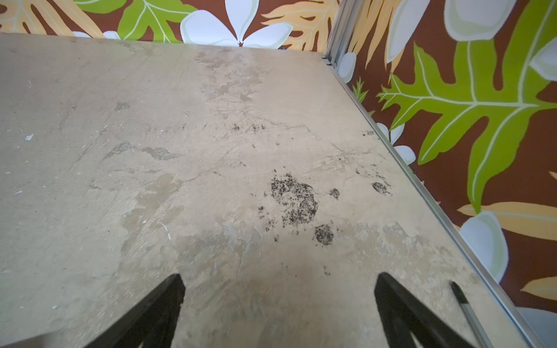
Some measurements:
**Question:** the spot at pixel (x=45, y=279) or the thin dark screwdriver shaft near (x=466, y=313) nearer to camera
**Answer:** the spot at pixel (x=45, y=279)

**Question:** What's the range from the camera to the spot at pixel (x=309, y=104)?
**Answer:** about 12.3 inches

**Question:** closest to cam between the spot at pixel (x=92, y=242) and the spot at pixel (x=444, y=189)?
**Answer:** the spot at pixel (x=92, y=242)

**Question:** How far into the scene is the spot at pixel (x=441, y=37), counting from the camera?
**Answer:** about 10.5 inches

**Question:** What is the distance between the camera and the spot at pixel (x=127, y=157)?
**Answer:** about 8.0 inches

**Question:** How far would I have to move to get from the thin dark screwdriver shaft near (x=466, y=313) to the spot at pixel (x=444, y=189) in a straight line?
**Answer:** about 6.5 inches

